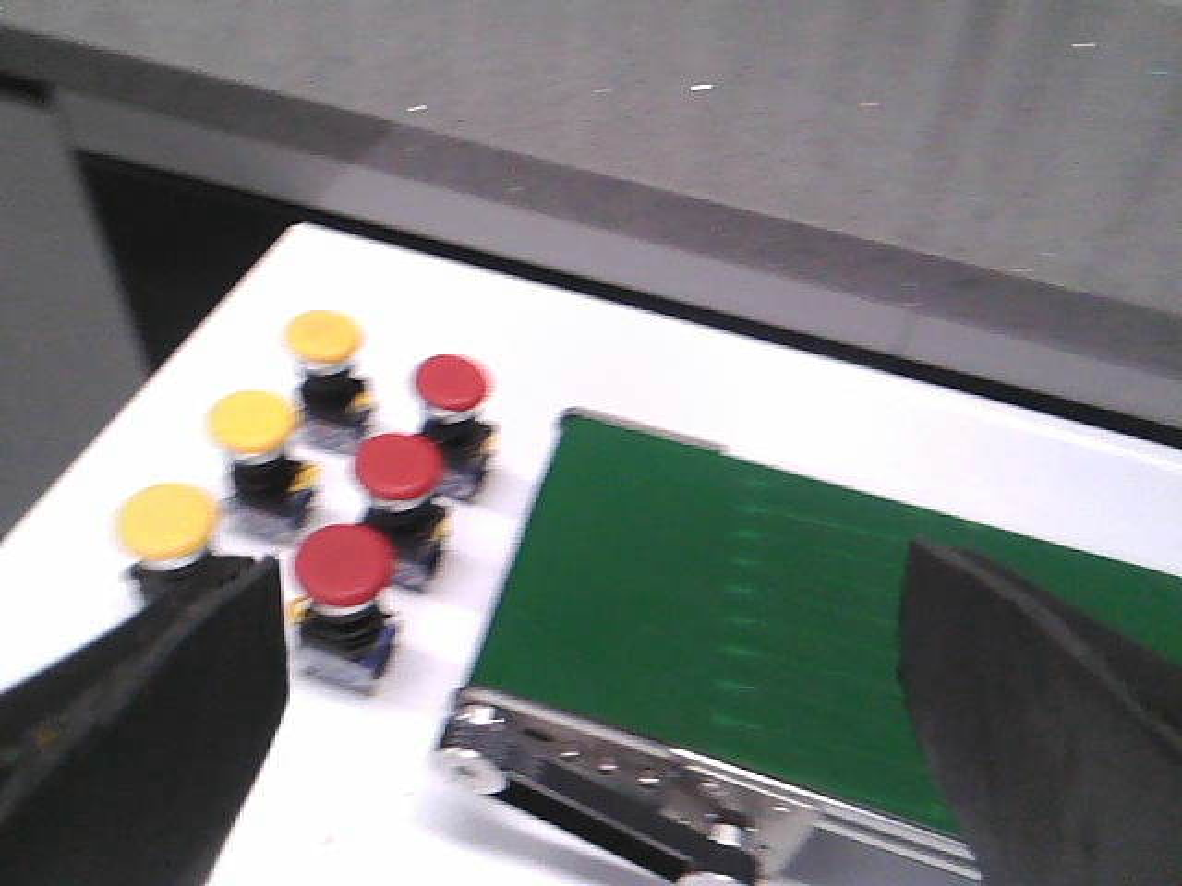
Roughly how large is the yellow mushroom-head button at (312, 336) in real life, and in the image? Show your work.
Physical size: about 3.5 cm
Edge pixels: (285, 336), (361, 336)
Apparent size = 361 - 285 = 76 px
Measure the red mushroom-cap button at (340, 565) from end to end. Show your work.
Physical size: about 3.6 cm
Edge pixels: (296, 565), (394, 565)
Apparent size = 394 - 296 = 98 px
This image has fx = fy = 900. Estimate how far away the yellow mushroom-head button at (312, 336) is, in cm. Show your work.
Distance from the camera = focal length * physical size / apparent size = 900 * 3.5 / 76 = 41.4 cm
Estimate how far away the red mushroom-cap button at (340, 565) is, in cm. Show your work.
Distance from the camera = focal length * physical size / apparent size = 900 * 3.6 / 98 = 33.1 cm
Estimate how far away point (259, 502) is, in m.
0.418
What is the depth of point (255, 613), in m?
0.094
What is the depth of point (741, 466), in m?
0.421
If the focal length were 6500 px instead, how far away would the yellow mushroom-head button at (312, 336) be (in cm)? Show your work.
Distance from the camera = focal length * physical size / apparent size = 6500 * 3.5 / 76 = 299.3 cm
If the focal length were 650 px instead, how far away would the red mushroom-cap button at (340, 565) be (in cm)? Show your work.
Distance from the camera = focal length * physical size / apparent size = 650 * 3.6 / 98 = 23.9 cm
